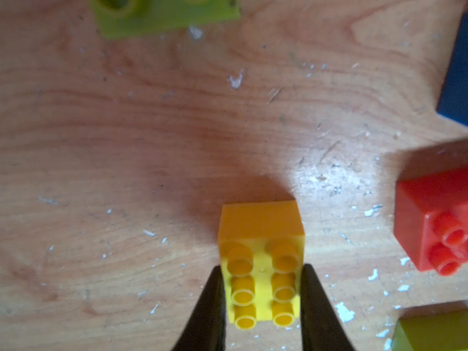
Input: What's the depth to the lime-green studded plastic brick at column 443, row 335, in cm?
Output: The camera is 13.6cm from the lime-green studded plastic brick at column 443, row 335.
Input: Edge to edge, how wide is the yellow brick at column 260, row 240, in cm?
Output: 3.0cm
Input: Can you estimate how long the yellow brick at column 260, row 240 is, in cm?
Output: Around 4.8cm, longest side.
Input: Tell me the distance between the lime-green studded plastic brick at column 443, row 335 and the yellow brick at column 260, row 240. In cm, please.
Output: That's roughly 14.4cm.
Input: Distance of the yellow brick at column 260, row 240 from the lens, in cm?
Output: I'd estimate 8.0cm.
